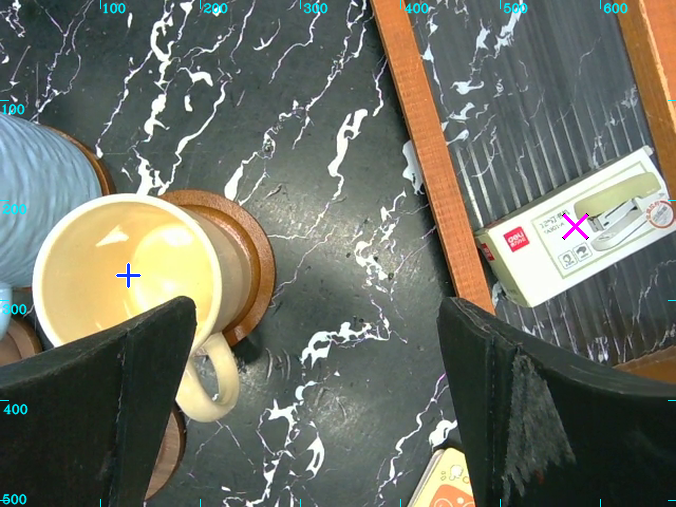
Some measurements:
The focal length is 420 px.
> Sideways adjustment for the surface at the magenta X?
right: 6.1 inches
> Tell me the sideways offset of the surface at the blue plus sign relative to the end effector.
left: 4.4 inches
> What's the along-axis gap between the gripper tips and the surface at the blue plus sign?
2.4 inches
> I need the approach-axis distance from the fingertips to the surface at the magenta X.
3.6 inches
